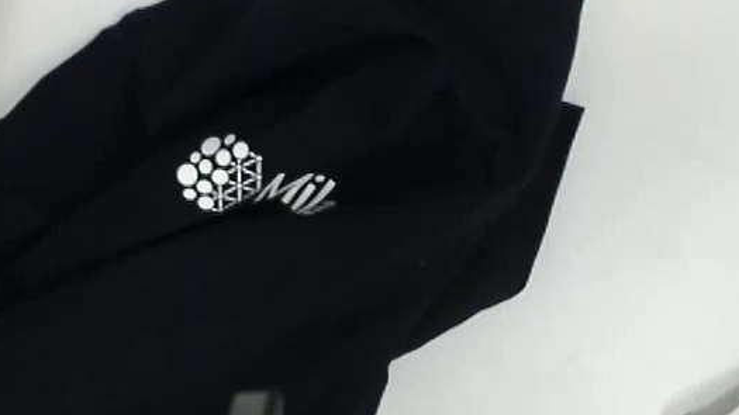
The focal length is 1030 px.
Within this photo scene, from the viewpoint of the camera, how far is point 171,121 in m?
0.450

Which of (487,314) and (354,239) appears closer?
(354,239)

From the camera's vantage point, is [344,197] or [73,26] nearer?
[344,197]

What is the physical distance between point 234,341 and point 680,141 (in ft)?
0.692

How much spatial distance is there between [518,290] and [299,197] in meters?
0.109

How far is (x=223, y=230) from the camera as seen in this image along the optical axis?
43.7cm

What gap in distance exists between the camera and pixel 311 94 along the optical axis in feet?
1.419

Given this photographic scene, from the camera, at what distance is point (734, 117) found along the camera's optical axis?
0.445 meters

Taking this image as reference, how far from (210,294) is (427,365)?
0.377 ft

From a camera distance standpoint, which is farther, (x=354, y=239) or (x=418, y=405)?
(x=418, y=405)

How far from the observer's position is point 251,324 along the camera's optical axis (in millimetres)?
439

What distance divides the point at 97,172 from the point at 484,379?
0.668ft

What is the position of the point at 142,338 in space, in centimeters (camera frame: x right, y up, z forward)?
(-9.9, -5.8, 44.8)

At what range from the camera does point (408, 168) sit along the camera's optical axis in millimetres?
431

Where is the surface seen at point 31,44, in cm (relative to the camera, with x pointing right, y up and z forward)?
(-15.8, 7.5, 49.3)

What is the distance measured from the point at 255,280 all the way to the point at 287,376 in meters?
0.047

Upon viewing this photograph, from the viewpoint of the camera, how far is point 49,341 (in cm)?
45.4

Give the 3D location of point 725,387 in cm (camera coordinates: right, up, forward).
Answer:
(16.3, -8.3, 46.8)

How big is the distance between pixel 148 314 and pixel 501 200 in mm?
159

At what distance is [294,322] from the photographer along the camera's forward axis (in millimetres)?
436

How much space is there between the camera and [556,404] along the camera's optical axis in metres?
0.483
